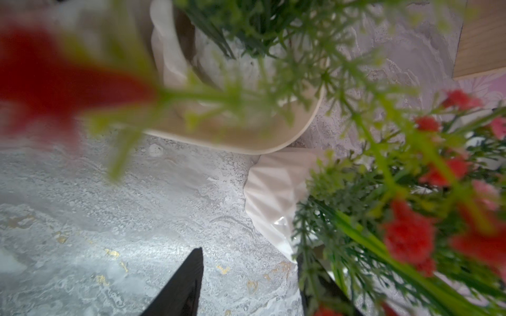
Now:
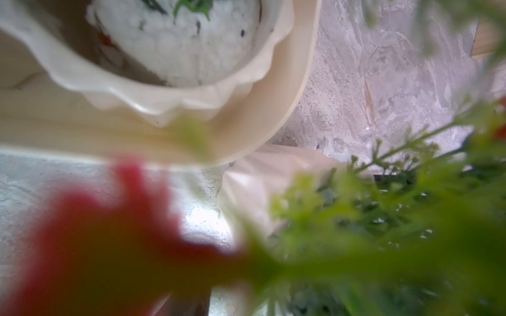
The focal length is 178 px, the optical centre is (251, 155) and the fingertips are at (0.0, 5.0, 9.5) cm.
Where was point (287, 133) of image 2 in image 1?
[298, 139]
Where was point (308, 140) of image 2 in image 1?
[315, 145]
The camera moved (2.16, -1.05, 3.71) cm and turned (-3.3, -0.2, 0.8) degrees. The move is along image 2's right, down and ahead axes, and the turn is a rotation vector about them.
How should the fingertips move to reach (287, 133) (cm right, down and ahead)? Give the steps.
In image 1: (298, 139)
Lens distortion: small
Without the rotation = (298, 139) rotated by (3.3, 0.2, -0.8) degrees = (299, 128)
Parallax in x = 299 − 287 = 12 px
Pixels from centre = 299 − 251 = 48 px
Depth = (focal length × move right − pixels from centre × move ahead) / parallax = (178 × 2.16 − 48 × 3.71) / 12 = (384.48 − 178.08) / 12 = 206.4 / 12 = 17.2 cm
Right of the camera = (x − centre x) × depth / focal length = (287 − 251) × 17.2 / 178 = 3.5 cm
Down from the camera = (y − centre y) × depth / focal length = (133 − 155) × 17.2 / 178 = -2.1 cm
From the fingertips = (right, down, depth) − fingertips = (3.5, -2.1, 17.2) − (0.0, 5.0, 9.5) = (3.5, -7.1, 7.7) cm
If I closed now, would that point be between the fingertips? no
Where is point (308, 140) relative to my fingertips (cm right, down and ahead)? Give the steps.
In image 1: (315, 145)
Lens distortion: small
Without the rotation = (315, 145) rotated by (3.3, 0.2, -0.8) degrees = (316, 134)
Parallax in x = 316 − 308 = 8 px, too small to triangulate
Depth ≈ 17.8 cm
Right of the camera = (x − centre x) × depth / focal length = (308 − 251) × 17.8 / 178 = 5.7 cm
Down from the camera = (y − centre y) × depth / focal length = (140 − 155) × 17.8 / 178 = -1.5 cm
From the fingertips = (right, down, depth) − fingertips = (5.7, -1.5, 17.8) − (0.0, 5.0, 9.5) = (5.7, -6.5, 8.3) cm
If I closed now, would that point be between the fingertips? no
